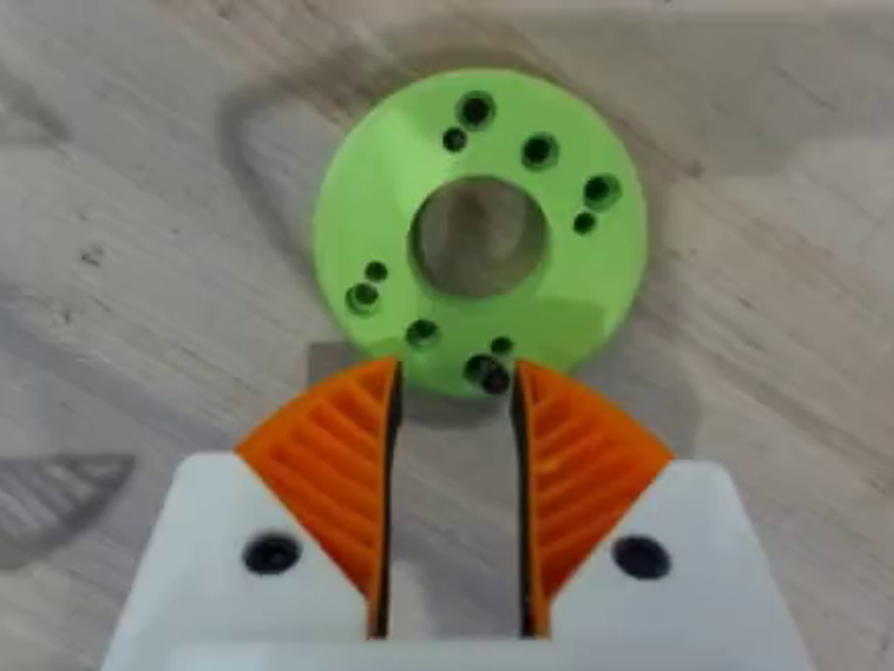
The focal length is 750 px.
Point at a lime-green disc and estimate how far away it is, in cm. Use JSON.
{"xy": [497, 124], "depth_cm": 19.3}
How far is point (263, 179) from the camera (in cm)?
21.7
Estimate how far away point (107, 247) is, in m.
0.224
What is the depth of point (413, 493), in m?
0.243
